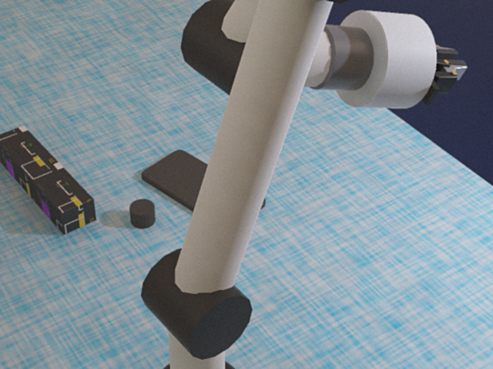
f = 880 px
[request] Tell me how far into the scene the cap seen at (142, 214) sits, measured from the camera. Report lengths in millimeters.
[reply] 1017 millimetres, roughly.
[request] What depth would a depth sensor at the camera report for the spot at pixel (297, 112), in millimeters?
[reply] Roughly 1217 millimetres from the viewpoint.
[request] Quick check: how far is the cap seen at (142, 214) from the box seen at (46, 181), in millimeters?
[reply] Estimated: 125 millimetres.
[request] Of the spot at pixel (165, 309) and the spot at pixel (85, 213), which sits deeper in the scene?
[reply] The spot at pixel (85, 213), I'd say.
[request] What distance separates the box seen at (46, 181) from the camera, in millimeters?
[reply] 1039 millimetres from the camera.
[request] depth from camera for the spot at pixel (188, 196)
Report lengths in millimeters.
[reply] It's 1064 millimetres away.
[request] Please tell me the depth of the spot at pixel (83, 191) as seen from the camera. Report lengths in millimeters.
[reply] Roughly 1027 millimetres from the viewpoint.
